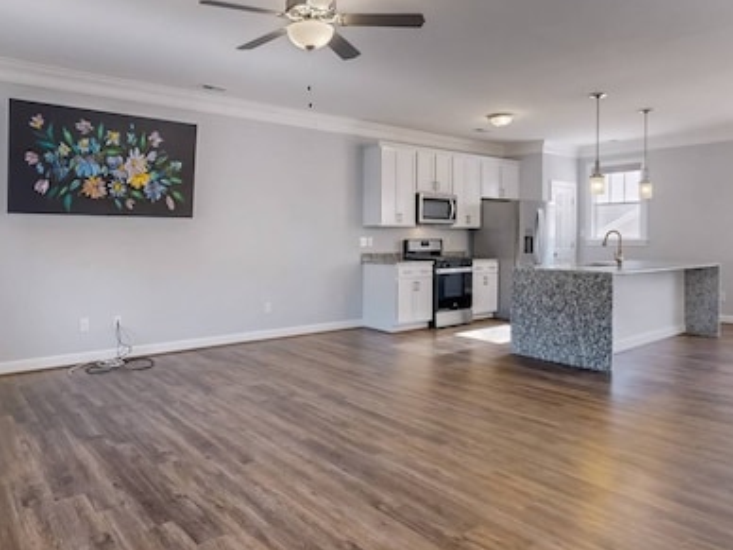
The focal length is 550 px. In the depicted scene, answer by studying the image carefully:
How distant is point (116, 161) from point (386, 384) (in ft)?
10.1

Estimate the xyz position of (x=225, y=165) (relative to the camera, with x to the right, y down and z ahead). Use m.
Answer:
(-1.51, -1.17, 5.68)

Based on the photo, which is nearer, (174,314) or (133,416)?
(133,416)

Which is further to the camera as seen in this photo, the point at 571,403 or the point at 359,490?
the point at 571,403

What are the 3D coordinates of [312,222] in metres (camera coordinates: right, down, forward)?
(-0.67, -0.64, 6.52)

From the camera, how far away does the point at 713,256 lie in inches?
312

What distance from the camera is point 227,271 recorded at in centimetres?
579

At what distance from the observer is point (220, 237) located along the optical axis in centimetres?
570

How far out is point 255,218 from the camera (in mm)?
5993

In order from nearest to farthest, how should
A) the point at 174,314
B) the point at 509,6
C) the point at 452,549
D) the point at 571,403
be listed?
the point at 452,549, the point at 509,6, the point at 571,403, the point at 174,314

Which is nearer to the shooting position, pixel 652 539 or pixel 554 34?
pixel 652 539

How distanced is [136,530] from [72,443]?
1.14 meters

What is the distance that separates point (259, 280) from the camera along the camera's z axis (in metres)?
6.07

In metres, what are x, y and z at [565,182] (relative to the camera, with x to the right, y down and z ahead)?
(3.11, -1.49, 9.01)

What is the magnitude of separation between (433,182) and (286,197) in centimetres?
219

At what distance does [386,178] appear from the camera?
6831 millimetres

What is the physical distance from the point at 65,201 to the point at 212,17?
7.15 feet

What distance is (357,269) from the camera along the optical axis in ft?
23.3

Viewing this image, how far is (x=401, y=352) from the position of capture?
225 inches

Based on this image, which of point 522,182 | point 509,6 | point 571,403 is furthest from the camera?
point 522,182

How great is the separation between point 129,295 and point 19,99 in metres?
1.96

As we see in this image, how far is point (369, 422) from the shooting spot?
142 inches

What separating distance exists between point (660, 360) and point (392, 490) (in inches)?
154
